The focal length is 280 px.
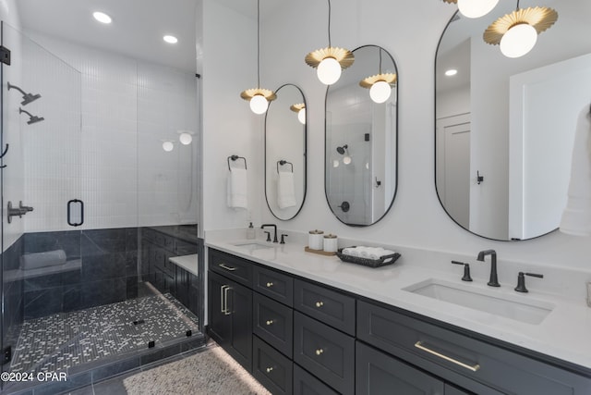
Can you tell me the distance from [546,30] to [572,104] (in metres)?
0.34

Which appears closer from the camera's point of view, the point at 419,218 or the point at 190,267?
the point at 419,218

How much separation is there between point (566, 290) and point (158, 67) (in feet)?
14.0

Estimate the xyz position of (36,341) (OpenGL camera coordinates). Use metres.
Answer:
(-2.18, -1.21, -2.38)

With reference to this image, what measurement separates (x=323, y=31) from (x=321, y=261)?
1.82 m

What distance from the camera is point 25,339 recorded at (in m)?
2.36

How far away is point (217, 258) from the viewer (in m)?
2.44

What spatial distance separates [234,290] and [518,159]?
196 cm

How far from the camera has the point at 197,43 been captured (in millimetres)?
2719

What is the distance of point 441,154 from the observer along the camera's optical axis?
1.59 m

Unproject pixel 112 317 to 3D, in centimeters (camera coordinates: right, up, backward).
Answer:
(-192, -126, -296)

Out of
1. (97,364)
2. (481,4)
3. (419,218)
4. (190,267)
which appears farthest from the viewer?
(190,267)

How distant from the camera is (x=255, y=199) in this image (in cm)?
296

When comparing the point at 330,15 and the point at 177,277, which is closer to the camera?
the point at 330,15

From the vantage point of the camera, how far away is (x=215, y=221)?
2.68m

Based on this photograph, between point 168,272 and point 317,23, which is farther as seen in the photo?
point 168,272

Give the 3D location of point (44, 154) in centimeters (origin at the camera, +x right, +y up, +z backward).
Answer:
(-226, 39, -255)

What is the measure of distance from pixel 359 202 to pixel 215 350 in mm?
1825

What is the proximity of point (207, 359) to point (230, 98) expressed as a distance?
2365 millimetres

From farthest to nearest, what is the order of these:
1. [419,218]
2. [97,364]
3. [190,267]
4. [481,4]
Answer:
[190,267] → [97,364] → [419,218] → [481,4]

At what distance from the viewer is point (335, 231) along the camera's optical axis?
223 cm

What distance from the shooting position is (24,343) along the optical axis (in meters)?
2.32

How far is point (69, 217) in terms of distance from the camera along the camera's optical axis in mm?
2881
